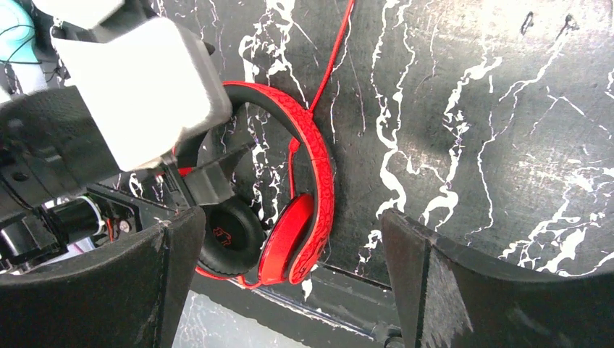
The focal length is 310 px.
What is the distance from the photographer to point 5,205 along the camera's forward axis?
15.7cm

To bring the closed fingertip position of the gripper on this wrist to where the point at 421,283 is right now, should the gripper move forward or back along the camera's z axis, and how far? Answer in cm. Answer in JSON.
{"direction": "back", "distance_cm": 4.9}

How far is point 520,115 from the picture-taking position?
8.41 inches

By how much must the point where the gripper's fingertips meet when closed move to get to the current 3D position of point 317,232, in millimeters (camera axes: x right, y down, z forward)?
(16, 27, 104)

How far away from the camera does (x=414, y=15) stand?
0.22m

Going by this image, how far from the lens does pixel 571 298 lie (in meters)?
0.05

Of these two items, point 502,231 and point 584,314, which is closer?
point 584,314

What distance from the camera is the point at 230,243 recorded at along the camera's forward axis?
319mm

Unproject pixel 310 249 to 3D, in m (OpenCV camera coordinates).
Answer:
(0.002, 0.058, 0.253)

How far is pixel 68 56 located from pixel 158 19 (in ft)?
0.12

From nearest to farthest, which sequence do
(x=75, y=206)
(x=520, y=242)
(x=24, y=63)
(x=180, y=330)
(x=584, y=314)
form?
(x=584, y=314), (x=520, y=242), (x=24, y=63), (x=75, y=206), (x=180, y=330)

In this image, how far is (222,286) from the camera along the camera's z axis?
1.368 feet

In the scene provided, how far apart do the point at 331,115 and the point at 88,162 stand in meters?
0.18

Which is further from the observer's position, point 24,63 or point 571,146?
point 24,63

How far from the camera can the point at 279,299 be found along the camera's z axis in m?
0.38

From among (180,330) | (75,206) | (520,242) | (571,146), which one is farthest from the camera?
(180,330)

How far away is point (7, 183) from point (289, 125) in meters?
0.17

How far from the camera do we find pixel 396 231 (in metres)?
0.12

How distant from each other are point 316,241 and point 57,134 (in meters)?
0.18

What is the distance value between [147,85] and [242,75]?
0.20 meters

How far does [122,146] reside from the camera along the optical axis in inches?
4.79

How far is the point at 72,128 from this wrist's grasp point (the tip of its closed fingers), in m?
0.13

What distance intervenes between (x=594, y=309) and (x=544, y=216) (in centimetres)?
22.3

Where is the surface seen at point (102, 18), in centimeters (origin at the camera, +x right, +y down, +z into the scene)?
(-7.5, -5.8, 11.3)

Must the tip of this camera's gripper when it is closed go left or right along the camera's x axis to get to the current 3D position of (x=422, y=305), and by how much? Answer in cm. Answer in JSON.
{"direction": "right", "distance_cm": 4.4}

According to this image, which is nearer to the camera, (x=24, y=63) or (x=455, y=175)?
(x=455, y=175)

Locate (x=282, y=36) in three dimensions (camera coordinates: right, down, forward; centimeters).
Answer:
(-2.2, -12.3, 27.4)
